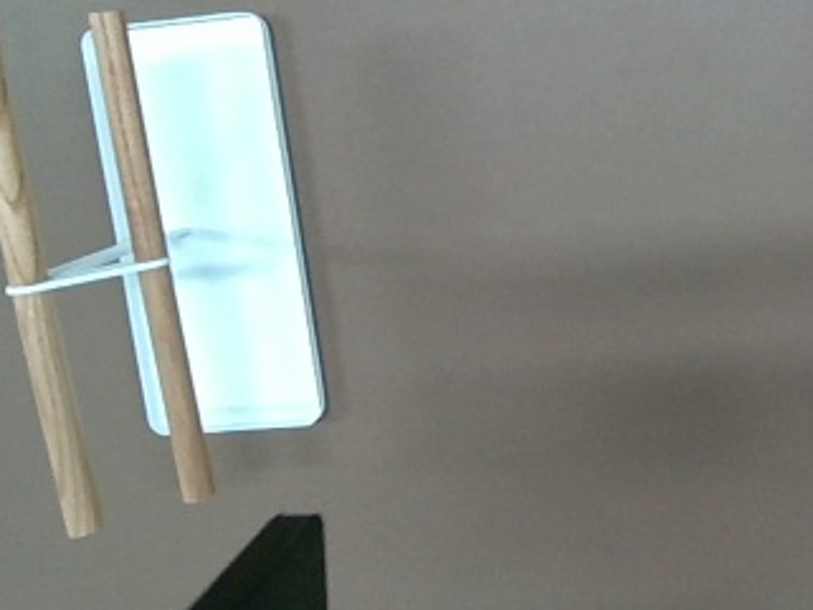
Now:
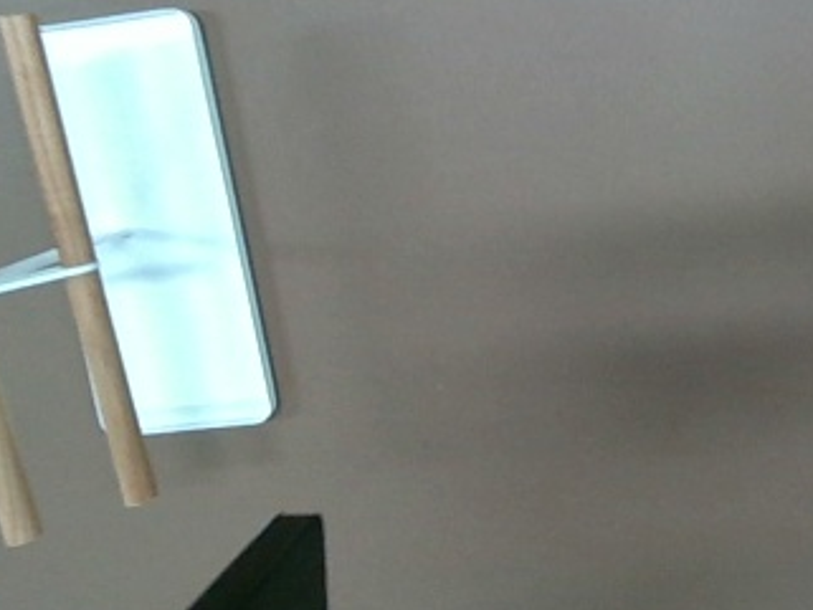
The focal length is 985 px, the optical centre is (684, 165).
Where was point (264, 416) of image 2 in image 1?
[313, 418]
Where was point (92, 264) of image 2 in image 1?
[164, 259]
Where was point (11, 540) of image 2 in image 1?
[73, 532]
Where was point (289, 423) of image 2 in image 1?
[337, 427]
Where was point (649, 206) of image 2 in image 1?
[705, 221]
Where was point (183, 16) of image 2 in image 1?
[254, 20]
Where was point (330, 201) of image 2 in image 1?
[389, 206]
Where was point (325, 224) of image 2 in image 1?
[383, 229]
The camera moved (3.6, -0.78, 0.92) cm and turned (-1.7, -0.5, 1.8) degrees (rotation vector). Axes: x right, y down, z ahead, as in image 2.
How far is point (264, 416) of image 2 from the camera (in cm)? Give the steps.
In image 1: (313, 418)
Lens distortion: small
Corrected for the turn = (313, 418) rotated by (1.7, 0.5, -1.8) degrees = (333, 398)
Disparity in x = 333 - 264 = 69 px
Pixels from centre = 333 - 684 = -351 px
Depth = (focal length * move right - pixels from centre * move ahead) / disparity = (985 * 3.6 - (-351) * 0.92) / 69 = (3546 - (-322.92)) / 69 = 3868.92 / 69 = 56.1 cm
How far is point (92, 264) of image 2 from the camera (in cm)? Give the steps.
In image 1: (164, 259)
Lens distortion: small
Corrected for the turn = (164, 259) rotated by (1.7, 0.5, -1.8) degrees = (179, 245)
Disparity in x = 179 - 92 = 87 px
Pixels from centre = 179 - 684 = -505 px
Depth = (focal length * move right - pixels from centre * move ahead) / disparity = (985 * 3.6 - (-505) * 0.92) / 87 = (3546 - (-464.6)) / 87 = 4010.6 / 87 = 46.1 cm
